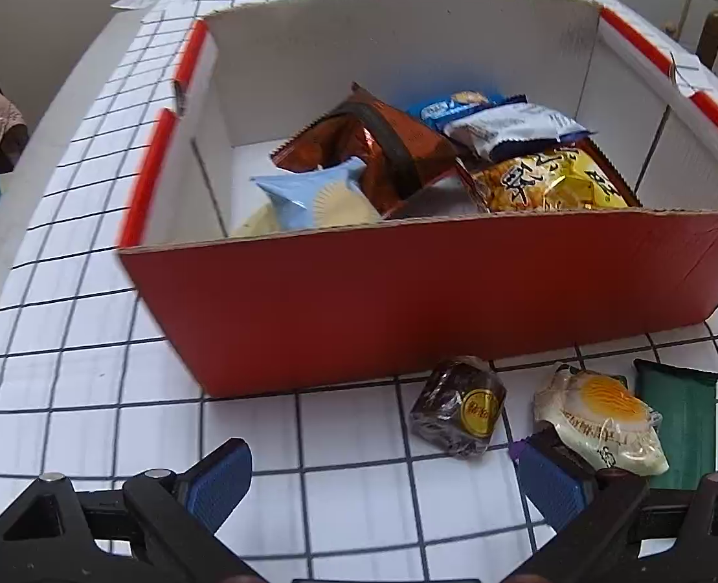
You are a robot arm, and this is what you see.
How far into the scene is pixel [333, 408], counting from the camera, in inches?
9
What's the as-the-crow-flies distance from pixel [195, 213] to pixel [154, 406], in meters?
0.10
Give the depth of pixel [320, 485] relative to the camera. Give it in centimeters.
20
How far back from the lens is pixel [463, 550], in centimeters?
18
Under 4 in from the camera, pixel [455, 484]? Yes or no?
No.
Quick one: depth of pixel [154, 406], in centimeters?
22
